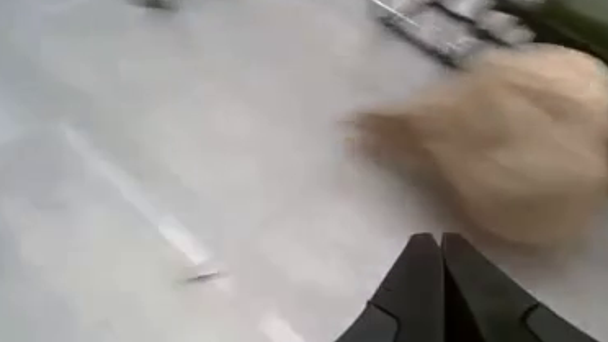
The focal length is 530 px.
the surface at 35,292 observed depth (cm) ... 13.6
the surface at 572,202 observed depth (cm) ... 12.5
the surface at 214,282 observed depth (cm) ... 13.7
